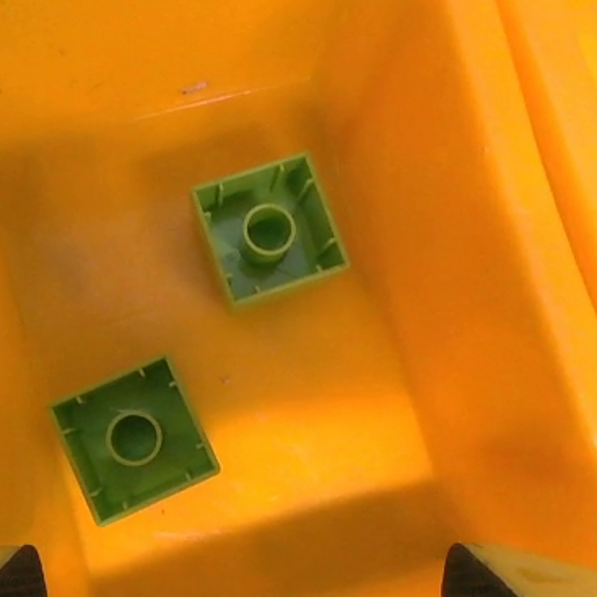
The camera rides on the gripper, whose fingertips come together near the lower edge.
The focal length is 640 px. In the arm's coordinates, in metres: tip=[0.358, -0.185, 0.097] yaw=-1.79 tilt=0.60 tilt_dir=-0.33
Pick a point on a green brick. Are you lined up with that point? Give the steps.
Green brick: pixel (137, 446)
Spot straight below the gripper: (220, 510)
Gap right in the picture ≈ -0.020 m
Gap up in the picture ≈ 0.018 m
Picture right, in the arm's axes = (cos(yaw), sin(yaw)) = (cos(-1.79), sin(-1.79)) = (-0.217, -0.976)
Picture up, in the arm's axes = (-sin(yaw), cos(yaw)) = (0.976, -0.217)
Move = gap right * picture right + gap up * picture up = -0.020 * (-0.217, -0.976) + 0.018 * (0.976, -0.217) = (0.022, 0.016) m
New position = tip + move = (0.358, -0.185) + (0.022, 0.016) = (0.380, -0.169) m
Length of the move = sqrt(0.022^2 + 0.016^2) = 0.027 m
Lined up (within 0.02 m)? 0.027 >= 0.02, so no
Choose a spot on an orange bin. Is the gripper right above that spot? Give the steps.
Orange bin: pixel (10, 122)
Spot straight below the gripper: (220, 510)
Gap right in the picture ≈ -0.053 m
Gap up in the picture ≈ 0.101 m
Picture right, in the arm's axes = (cos(yaw), sin(yaw)) = (cos(-1.79), sin(-1.79)) = (-0.217, -0.976)
Picture up, in the arm's axes = (-sin(yaw), cos(yaw)) = (0.976, -0.217)
Move = gap right * picture right + gap up * picture up = -0.053 * (-0.217, -0.976) + 0.101 * (0.976, -0.217) = (0.110, 0.030) m
New position = tip + move = (0.358, -0.185) + (0.110, 0.030) = (0.468, -0.155) m
Length of the move = sqrt(0.110^2 + 0.030^2) = 0.114 m
Lined up (within 0.02 m)? 0.114 >= 0.02, so no
